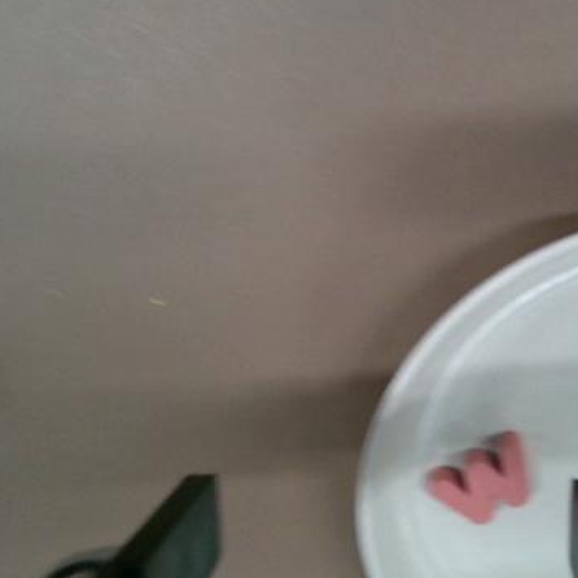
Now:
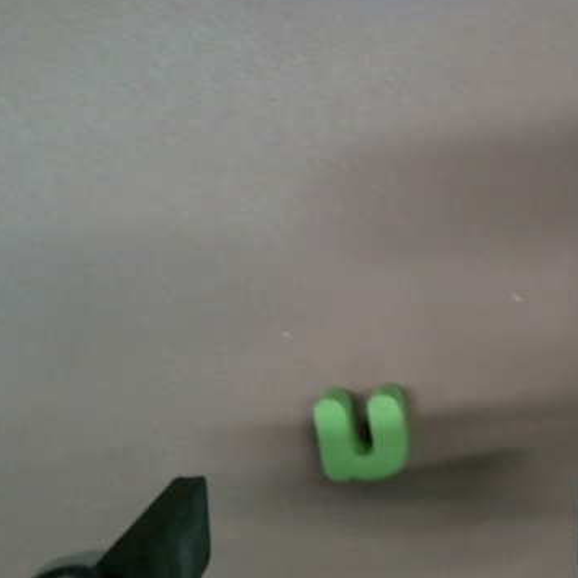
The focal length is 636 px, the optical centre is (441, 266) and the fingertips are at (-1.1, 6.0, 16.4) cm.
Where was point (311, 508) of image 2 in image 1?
out of view
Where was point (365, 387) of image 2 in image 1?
out of view
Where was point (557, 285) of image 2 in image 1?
[83, 282]
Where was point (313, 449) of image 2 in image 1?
out of view
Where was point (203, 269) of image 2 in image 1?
out of view
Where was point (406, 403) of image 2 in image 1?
out of view
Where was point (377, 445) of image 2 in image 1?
out of view
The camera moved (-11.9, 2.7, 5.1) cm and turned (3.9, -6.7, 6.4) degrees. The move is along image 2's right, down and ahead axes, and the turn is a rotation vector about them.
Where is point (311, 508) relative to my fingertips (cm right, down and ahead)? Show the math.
Match in image 1: out of view, so can't triangulate
Depth by eye: about 18.2 cm
Right of the camera = (x - centre x) * depth / focal length = (311 - 441) * 18.2 / 636 = -3.7 cm
Down from the camera = (y - centre y) * depth / focal length = (508 - 266) * 18.2 / 636 = 6.9 cm
Offset = (right, down, depth) - fingertips = (-3.7, 6.9, 18.2) - (-1.1, 6.0, 16.4) = (-2.6, 0.9, 1.8) cm
Between the fingers? no
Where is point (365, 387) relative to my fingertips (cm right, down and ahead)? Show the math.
Match in image 1: out of view, so can't triangulate
Depth by eye: about 17.3 cm
Right of the camera = (x - centre x) * depth / focal length = (365 - 441) * 17.3 / 636 = -2.1 cm
Down from the camera = (y - centre y) * depth / focal length = (387 - 266) * 17.3 / 636 = 3.3 cm
Offset = (right, down, depth) - fingertips = (-2.1, 3.3, 17.3) - (-1.1, 6.0, 16.4) = (-1.0, -2.7, 0.9) cm
Between the fingers? no
